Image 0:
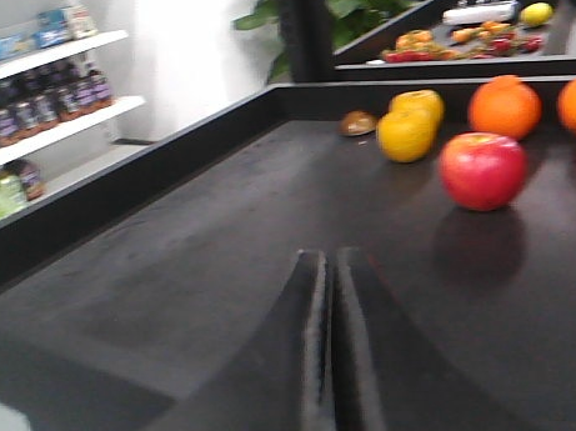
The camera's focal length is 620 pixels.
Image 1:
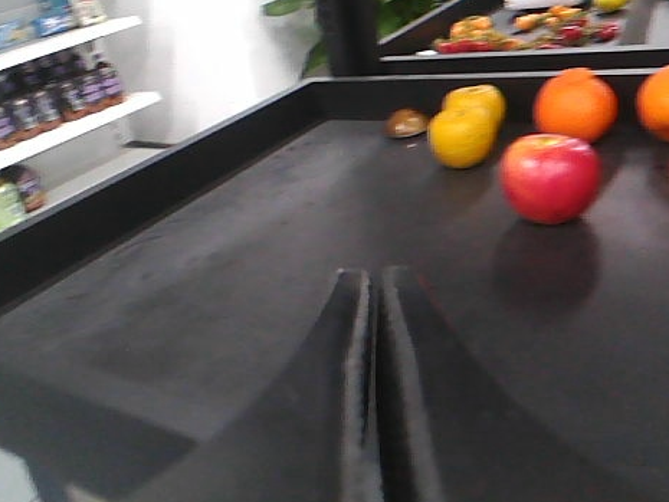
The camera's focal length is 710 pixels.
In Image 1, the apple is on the right.
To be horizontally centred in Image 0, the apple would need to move left.
